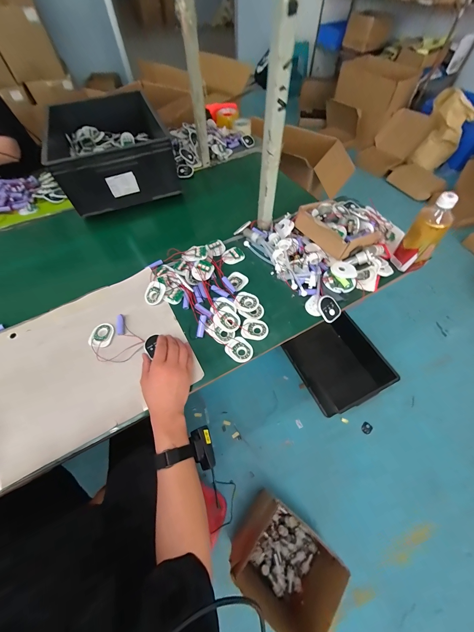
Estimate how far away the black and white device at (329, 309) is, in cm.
54.8
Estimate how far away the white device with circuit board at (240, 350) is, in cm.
51.5
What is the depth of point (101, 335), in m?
0.54
